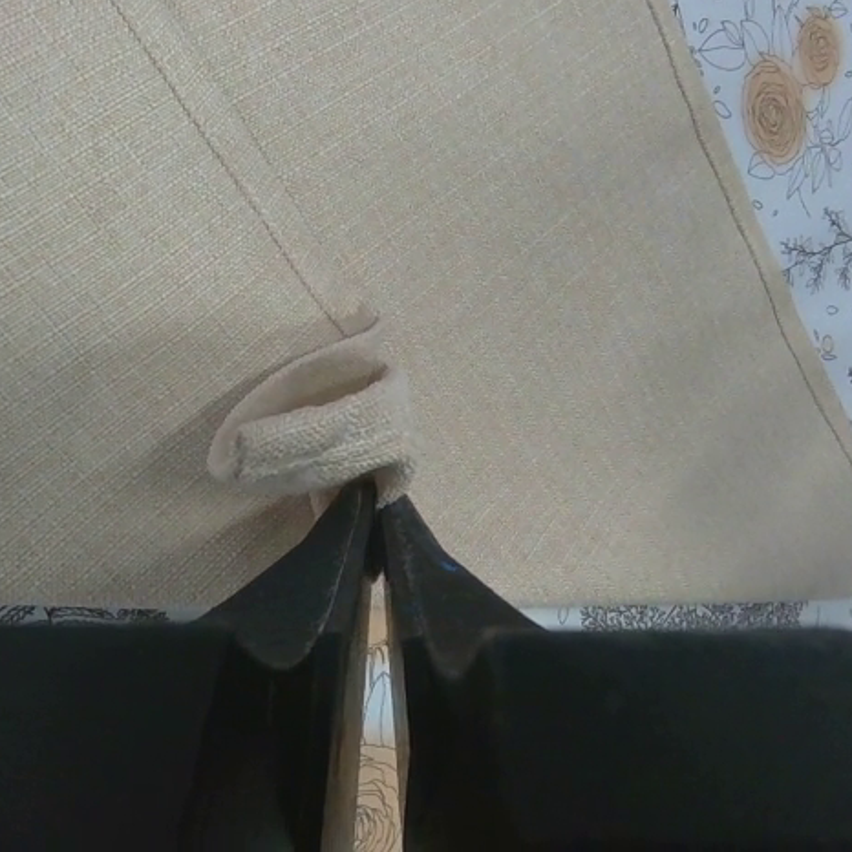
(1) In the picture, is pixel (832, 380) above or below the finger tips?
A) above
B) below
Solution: A)
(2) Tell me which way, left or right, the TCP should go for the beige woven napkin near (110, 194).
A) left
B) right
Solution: A)
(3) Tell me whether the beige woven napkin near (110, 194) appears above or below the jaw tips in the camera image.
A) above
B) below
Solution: A)
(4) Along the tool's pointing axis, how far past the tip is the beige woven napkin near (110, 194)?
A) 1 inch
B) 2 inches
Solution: B)
